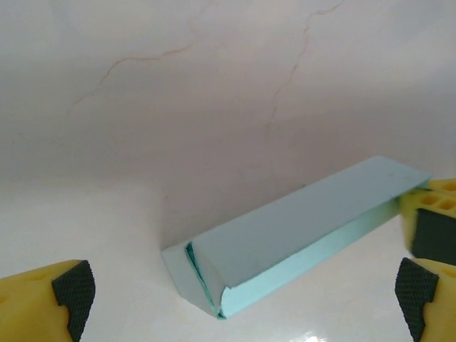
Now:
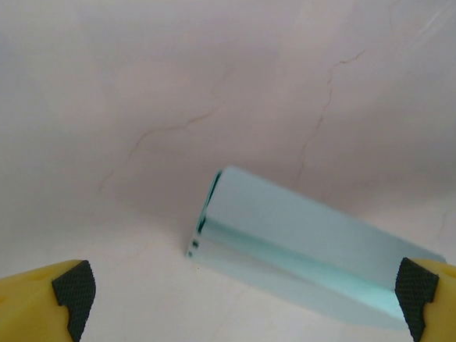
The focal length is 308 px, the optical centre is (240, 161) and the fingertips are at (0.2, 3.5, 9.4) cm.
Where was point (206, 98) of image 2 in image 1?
[182, 32]
